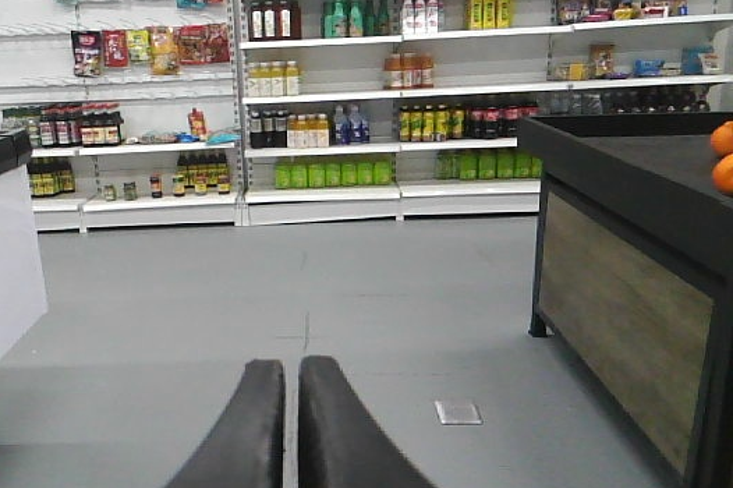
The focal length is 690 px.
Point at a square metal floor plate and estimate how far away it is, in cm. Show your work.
Pixel: (452, 412)
Endpoints: (438, 412), (480, 412)
Size in pixels = 480 - 438 = 42 px
Physical size ≈ 11.4 cm
Distance from the camera = focal length · physical size / size in pixels = 690 · 11.4 / 42 = 187.3 cm
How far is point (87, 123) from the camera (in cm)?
391.6
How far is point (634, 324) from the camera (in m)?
1.610
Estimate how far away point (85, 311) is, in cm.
278.5
